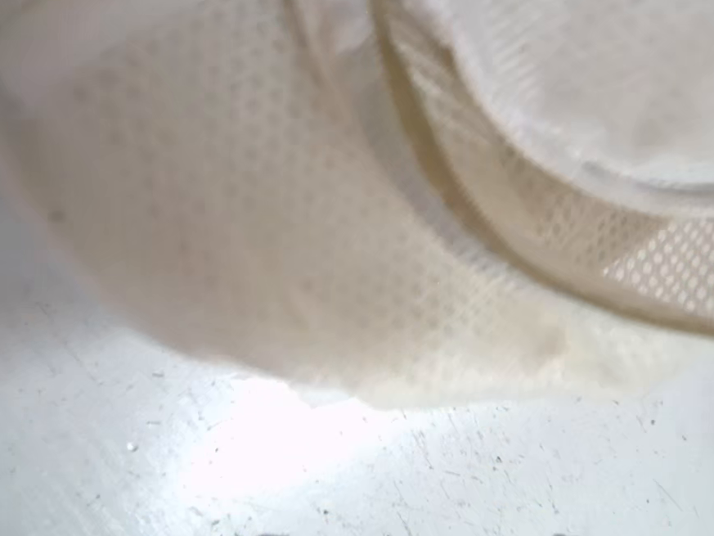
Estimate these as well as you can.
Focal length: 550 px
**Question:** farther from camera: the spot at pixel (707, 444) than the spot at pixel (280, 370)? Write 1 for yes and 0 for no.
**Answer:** 1

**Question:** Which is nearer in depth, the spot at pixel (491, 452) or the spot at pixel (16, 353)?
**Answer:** the spot at pixel (16, 353)

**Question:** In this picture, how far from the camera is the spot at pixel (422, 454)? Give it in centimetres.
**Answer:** about 16.8 centimetres

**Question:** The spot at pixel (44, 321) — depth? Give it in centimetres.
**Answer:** about 13.1 centimetres

